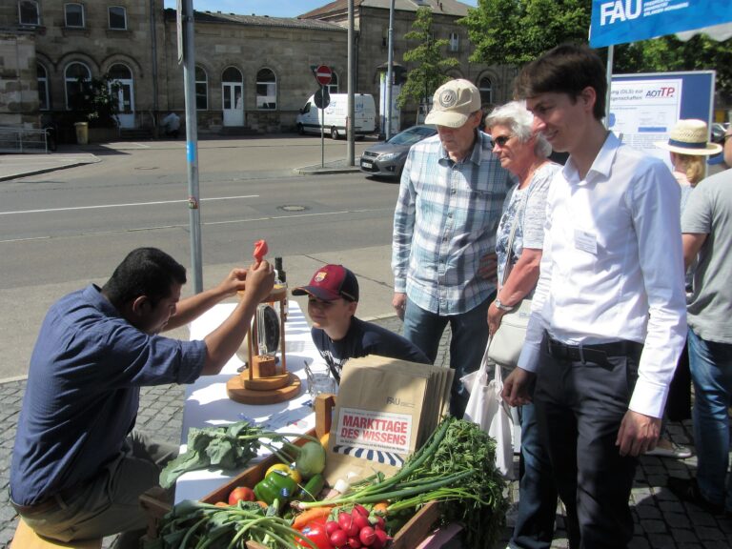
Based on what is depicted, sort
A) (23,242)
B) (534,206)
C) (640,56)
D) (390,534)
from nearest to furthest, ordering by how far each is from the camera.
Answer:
1. (390,534)
2. (534,206)
3. (23,242)
4. (640,56)

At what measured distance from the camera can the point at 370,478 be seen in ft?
6.97

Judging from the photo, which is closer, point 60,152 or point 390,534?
point 390,534

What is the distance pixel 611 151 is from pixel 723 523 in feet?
7.65

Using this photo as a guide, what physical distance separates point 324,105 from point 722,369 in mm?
20327

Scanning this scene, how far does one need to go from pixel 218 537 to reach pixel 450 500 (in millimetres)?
684

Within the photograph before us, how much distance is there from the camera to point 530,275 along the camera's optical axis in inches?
126

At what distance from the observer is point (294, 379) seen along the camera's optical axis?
3100 millimetres

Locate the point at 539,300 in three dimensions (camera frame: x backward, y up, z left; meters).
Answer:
(-2.59, -0.10, -0.68)

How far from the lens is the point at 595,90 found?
217cm

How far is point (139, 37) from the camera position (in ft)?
113

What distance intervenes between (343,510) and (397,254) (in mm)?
2249

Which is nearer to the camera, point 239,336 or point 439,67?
point 239,336

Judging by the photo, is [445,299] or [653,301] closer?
[653,301]

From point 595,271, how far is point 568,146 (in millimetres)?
429

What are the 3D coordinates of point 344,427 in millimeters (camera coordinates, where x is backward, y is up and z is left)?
(-2324, -533, 75)

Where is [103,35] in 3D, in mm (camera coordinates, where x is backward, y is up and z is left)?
(-33594, 12031, 13232)

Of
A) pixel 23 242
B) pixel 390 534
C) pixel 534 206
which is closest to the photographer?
pixel 390 534

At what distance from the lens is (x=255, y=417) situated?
2844mm

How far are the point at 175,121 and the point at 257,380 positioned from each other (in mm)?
34216

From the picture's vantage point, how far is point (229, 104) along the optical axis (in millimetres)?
38219

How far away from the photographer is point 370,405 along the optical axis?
2.31 meters

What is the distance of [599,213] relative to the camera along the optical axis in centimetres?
219
